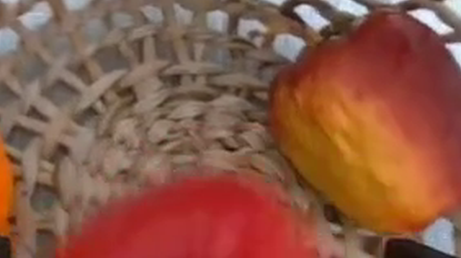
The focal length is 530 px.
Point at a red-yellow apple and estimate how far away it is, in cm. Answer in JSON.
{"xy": [381, 115], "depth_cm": 19.1}
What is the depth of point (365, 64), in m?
0.194
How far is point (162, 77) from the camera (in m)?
0.254
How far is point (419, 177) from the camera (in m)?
0.193
